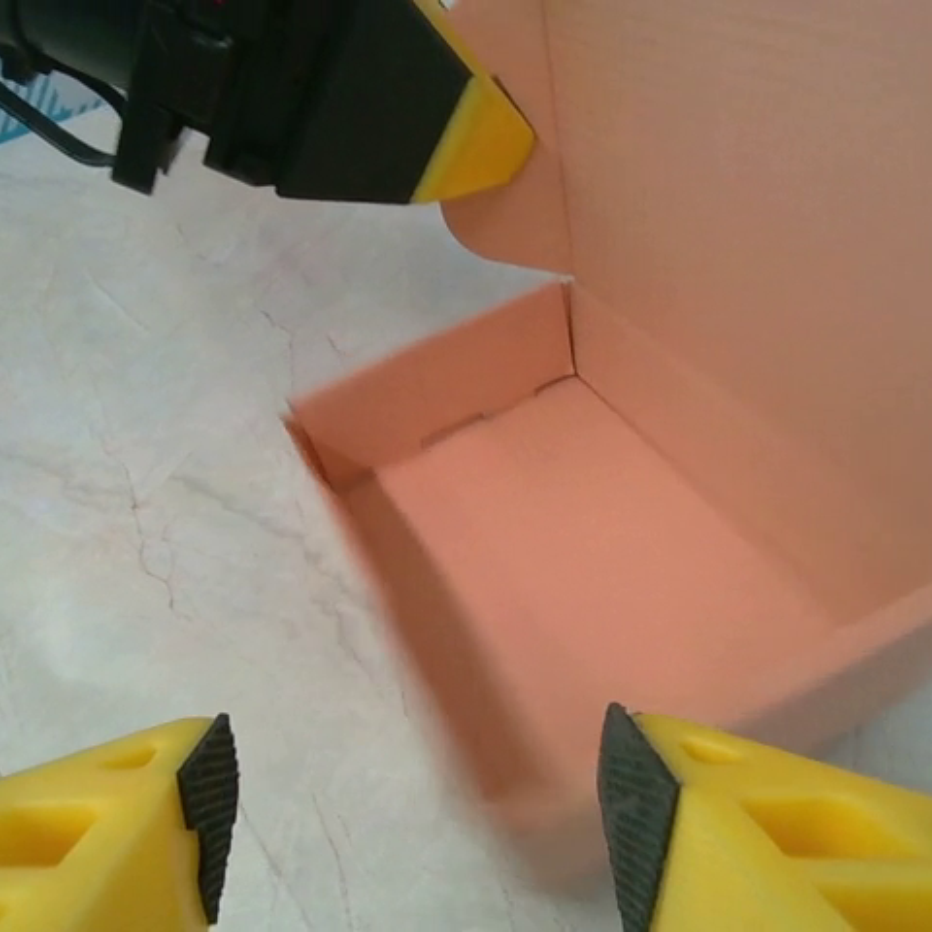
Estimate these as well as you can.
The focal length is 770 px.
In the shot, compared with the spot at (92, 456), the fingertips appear lower.
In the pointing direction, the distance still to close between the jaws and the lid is 0.089 metres.
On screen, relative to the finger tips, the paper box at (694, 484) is higher.
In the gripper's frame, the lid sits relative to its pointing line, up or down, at 0.057 metres up.
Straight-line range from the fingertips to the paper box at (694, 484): 0.165 metres.
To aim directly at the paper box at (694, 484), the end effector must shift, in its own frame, down.
